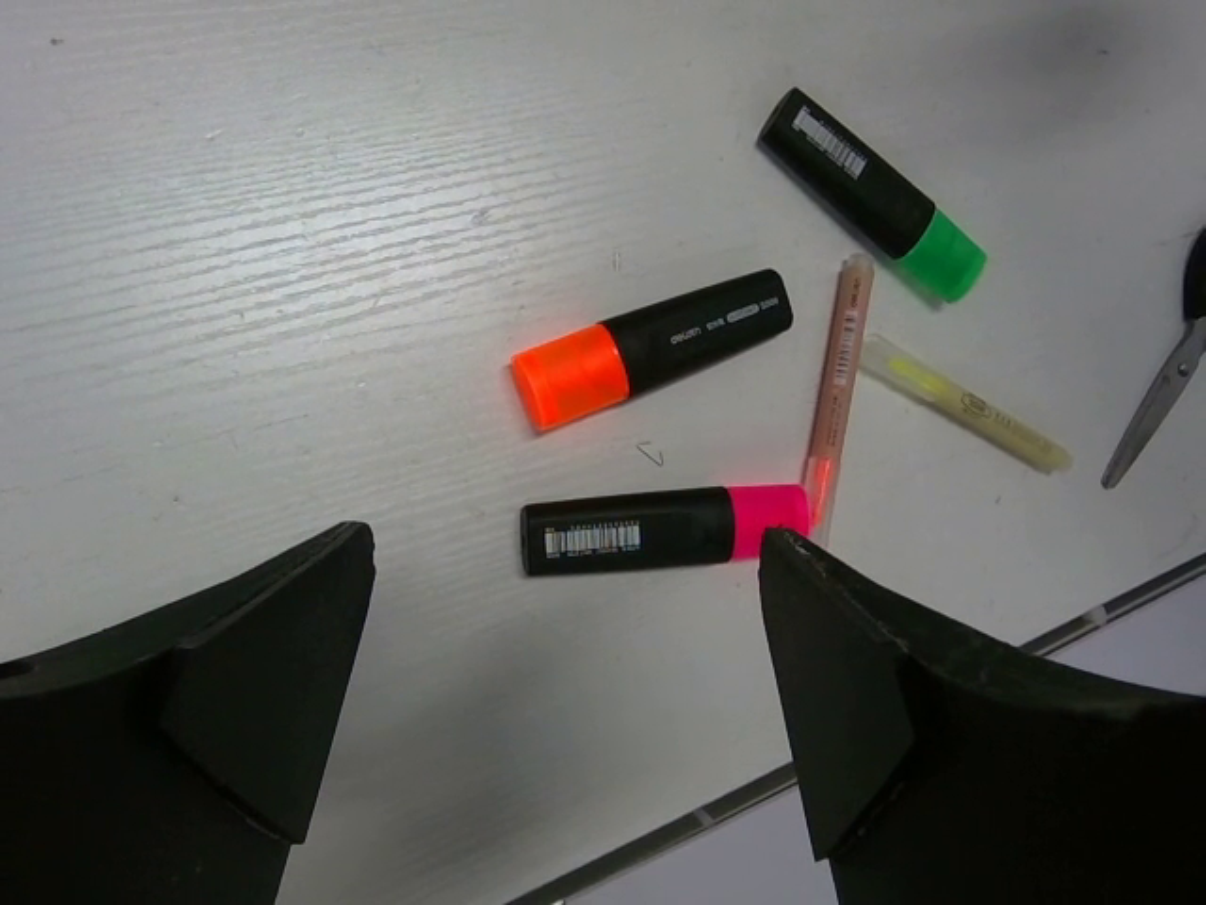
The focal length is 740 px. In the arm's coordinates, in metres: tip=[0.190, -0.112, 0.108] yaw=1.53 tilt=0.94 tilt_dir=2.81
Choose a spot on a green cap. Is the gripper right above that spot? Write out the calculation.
Green cap: pixel (945, 263)
Going straight down, the gripper lands at: (464, 510)
Offset right in the picture: about 0.185 m
Offset up in the picture: about 0.094 m
Picture right, in the arm's axes = (cos(yaw), sin(yaw)) = (cos(1.53), sin(1.53)) = (0.041, 0.999)
Picture up, in the arm's axes = (-sin(yaw), cos(yaw)) = (-0.999, 0.041)
Move = offset right * picture right + offset up * picture up = 0.185 * (0.041, 0.999) + 0.094 * (-0.999, 0.041) = (-0.086, 0.189) m
Target = tip + move = (0.190, -0.112) + (-0.086, 0.189) = (0.104, 0.077) m
Distance to move = sqrt((-0.086)^2 + 0.189^2) = 0.208 m
Lined up (within 0.02 m)? 0.208 >= 0.02, so no
